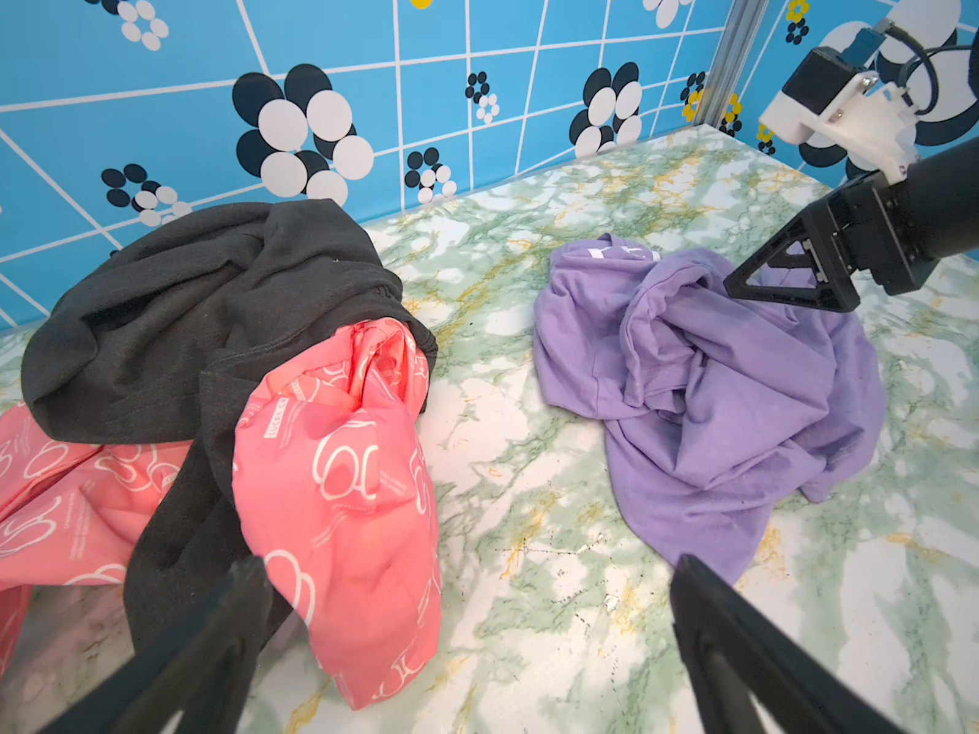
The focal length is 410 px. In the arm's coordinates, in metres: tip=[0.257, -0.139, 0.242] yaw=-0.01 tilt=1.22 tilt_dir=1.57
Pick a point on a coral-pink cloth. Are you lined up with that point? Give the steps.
Coral-pink cloth: at (344, 457)
Spot straight below the gripper: (470, 694)
Offset right in the image ≈ -0.054 m
Offset up in the image ≈ 0.064 m
Image right, in the arm's axes = (cos(yaw), sin(yaw)) = (cos(-0.01), sin(-0.01)) = (1.000, -0.010)
Image up, in the arm's axes = (-sin(yaw), cos(yaw)) = (0.010, 1.000)
Move = offset right × image right + offset up × image up = -0.054 × (1.000, -0.010) + 0.064 × (0.010, 1.000) = (-0.053, 0.065) m
Target = tip + move = (0.257, -0.139) + (-0.053, 0.065) = (0.204, -0.074) m
Length of the move = √((-0.053)² + 0.065²) = 0.084 m
Lined up (within 0.02 m)? 0.084 ≥ 0.02, so no
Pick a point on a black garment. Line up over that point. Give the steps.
Black garment: at (185, 304)
Spot straight below the gripper: (470, 694)
Offset right in the image ≈ -0.212 m
Offset up in the image ≈ 0.209 m
Image right, in the arm's axes = (cos(yaw), sin(yaw)) = (cos(-0.01), sin(-0.01)) = (1.000, -0.010)
Image up, in the arm's axes = (-sin(yaw), cos(yaw)) = (0.010, 1.000)
Move = offset right × image right + offset up × image up = -0.212 × (1.000, -0.010) + 0.209 × (0.010, 1.000) = (-0.210, 0.211) m
Target = tip + move = (0.257, -0.139) + (-0.210, 0.211) = (0.047, 0.072) m
Length of the move = √((-0.210)² + 0.211²) = 0.298 m
Lined up to begin with (within 0.02 m)? 0.298 ≥ 0.02, so no
